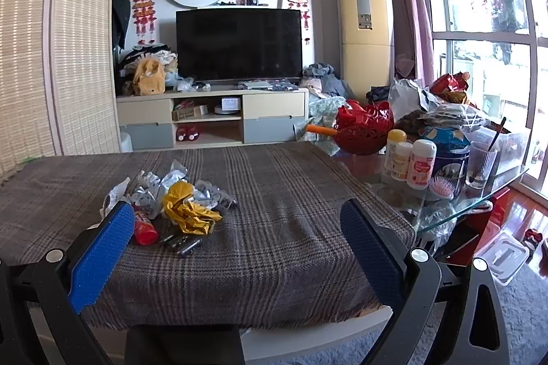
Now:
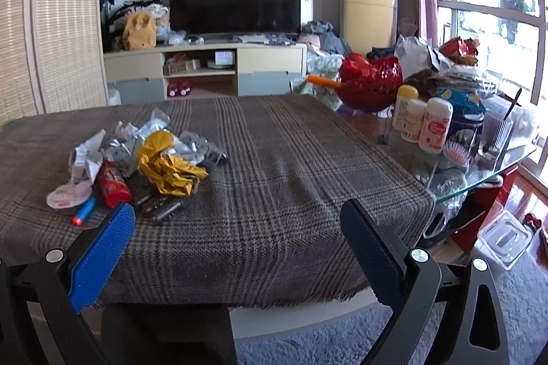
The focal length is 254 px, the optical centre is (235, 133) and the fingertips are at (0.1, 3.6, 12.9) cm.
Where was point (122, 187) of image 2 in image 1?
[150, 227]
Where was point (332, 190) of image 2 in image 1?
[324, 227]
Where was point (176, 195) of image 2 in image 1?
[196, 234]
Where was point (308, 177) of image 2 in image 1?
[305, 217]
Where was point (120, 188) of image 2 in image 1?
[148, 228]
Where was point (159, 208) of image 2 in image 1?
[182, 244]
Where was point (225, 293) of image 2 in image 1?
[236, 313]
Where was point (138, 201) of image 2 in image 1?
[164, 239]
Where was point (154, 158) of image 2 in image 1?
[178, 204]
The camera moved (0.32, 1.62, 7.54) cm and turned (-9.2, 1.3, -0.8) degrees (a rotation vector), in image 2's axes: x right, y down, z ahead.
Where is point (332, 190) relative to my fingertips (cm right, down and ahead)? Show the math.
In image 1: (324, 227)
Lens distortion: too large to triangulate
Estimated depth ≈ 31.7 cm
Right of the camera ≈ 13.0 cm
Down from the camera ≈ 7.6 cm
Offset = (right, down, depth) - fingertips = (13.0, 7.6, 31.7) - (0.1, 3.6, 12.9) = (12.9, 4.0, 18.8) cm
Between the fingers? no
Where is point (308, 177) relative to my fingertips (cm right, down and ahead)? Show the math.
In image 1: (305, 217)
Lens distortion: too large to triangulate
Estimated depth ≈ 34.7 cm
Right of the camera ≈ 10.4 cm
Down from the camera ≈ 6.2 cm
Offset = (right, down, depth) - fingertips = (10.4, 6.2, 34.7) - (0.1, 3.6, 12.9) = (10.3, 2.6, 21.8) cm
Between the fingers? no
